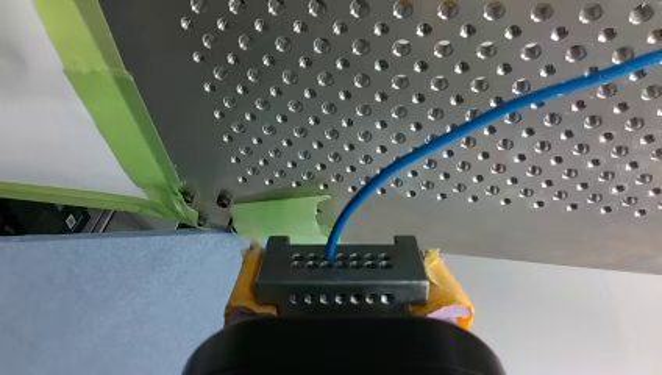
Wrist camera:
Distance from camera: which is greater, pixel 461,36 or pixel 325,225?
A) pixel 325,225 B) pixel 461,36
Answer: A) pixel 325,225
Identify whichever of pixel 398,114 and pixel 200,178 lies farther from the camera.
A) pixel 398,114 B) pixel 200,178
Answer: B) pixel 200,178
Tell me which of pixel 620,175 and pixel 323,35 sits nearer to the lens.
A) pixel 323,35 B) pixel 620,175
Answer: A) pixel 323,35
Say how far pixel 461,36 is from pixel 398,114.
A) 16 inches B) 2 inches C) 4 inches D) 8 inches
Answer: B) 2 inches
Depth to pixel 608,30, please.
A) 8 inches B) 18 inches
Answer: A) 8 inches
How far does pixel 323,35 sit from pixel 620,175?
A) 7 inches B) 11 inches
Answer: A) 7 inches
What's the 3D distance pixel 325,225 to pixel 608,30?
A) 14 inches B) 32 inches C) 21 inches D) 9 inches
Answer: D) 9 inches
